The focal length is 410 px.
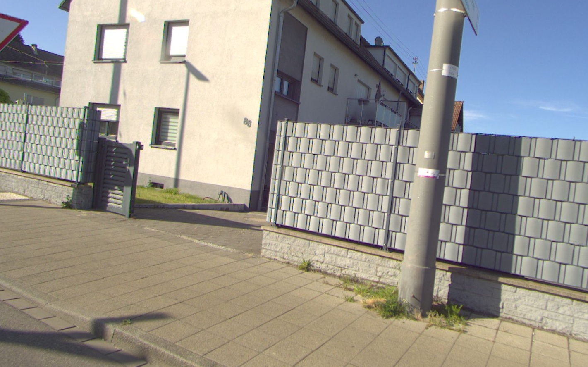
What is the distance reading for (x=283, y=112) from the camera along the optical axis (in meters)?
14.0

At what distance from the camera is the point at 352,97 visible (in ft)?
62.1

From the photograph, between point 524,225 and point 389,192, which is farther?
point 389,192

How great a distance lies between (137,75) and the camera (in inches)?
605

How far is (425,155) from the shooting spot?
4.02m

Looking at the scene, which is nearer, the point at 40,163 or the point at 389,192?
the point at 389,192

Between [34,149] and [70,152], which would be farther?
[34,149]

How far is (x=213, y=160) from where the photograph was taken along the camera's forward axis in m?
13.6

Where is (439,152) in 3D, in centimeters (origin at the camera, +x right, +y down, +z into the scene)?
(146, -30, 397)

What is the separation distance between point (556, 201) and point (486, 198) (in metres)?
0.68

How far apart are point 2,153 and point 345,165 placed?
8.82 meters

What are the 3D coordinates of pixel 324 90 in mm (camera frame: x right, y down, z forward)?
(1266, -3611, 16385)

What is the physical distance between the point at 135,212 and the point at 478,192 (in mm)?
6885

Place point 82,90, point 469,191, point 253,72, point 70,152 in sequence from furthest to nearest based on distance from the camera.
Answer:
point 82,90 → point 253,72 → point 70,152 → point 469,191

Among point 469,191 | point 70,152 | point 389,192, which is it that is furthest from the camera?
point 70,152

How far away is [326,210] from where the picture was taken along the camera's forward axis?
212 inches

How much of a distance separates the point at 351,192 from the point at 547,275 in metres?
2.36

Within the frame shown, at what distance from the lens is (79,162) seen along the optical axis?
8.42 m

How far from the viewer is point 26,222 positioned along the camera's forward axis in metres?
7.11

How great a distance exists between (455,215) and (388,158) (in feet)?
3.38

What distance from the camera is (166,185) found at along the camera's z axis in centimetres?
1457

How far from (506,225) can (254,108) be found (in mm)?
9653

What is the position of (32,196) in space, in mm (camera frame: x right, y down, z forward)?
(-5530, 252, 9272)
